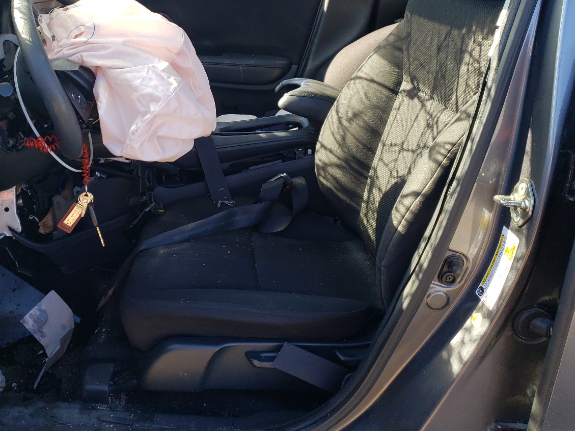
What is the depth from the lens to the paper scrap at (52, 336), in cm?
118.2
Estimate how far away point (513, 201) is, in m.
0.794
